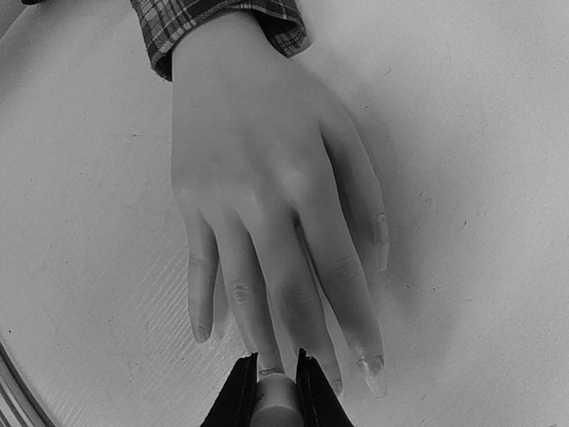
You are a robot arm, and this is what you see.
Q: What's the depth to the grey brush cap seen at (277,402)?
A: 6.8 cm
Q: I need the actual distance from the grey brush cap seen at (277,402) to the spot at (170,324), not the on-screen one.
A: 9.8 cm
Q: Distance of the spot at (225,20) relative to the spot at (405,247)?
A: 14.1 cm
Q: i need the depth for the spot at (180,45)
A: 13.1 cm
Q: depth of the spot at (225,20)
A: 12.9 cm
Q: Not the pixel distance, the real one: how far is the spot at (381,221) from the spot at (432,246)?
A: 3.3 cm
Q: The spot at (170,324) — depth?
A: 14.7 cm
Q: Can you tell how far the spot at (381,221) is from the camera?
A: 12.8 cm
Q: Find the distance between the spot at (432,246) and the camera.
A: 13.5 cm
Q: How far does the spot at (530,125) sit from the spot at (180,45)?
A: 20.3 cm
